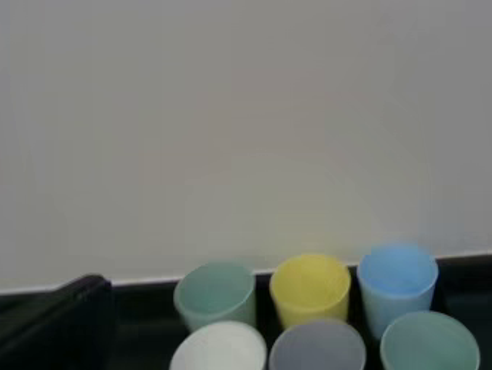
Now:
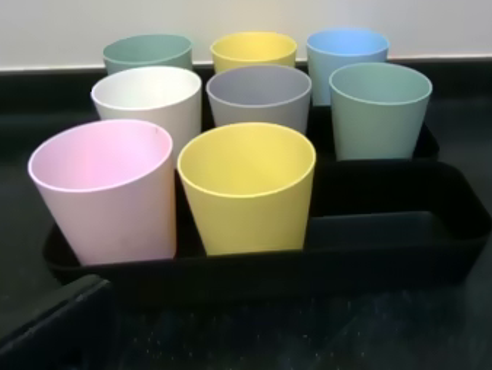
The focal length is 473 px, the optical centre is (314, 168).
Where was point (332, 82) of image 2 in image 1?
[384, 351]
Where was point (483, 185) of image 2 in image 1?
out of view
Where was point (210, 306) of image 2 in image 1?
out of view
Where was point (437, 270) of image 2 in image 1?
out of view
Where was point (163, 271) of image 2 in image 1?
out of view
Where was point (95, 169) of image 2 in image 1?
out of view
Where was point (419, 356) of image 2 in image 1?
out of view
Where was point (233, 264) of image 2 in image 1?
out of view
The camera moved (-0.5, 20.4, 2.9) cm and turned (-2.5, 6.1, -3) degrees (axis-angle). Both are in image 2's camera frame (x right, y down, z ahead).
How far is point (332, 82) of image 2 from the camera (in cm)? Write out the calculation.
Same point in image 1: (384, 351)
Lens distortion: small
Without the rotation = (384, 351) rotated by (2.5, -6.1, 3) degrees = (324, 328)
Disparity in y = 328 - 82 = 246 px
Pixels from centre = 328 - 168 = 160 px
Depth = (focal length * move down - pixels from centre * move ahead) / disparity = (473 * 20.4 - 160 * 2.9) / 246 = (9649.2 - 464) / 246 = 9185.2 / 246 = 37.3 cm
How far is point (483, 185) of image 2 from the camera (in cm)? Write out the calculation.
Same point in image 1: out of view, so can't triangulate
Estimated depth ~ 39.9 cm
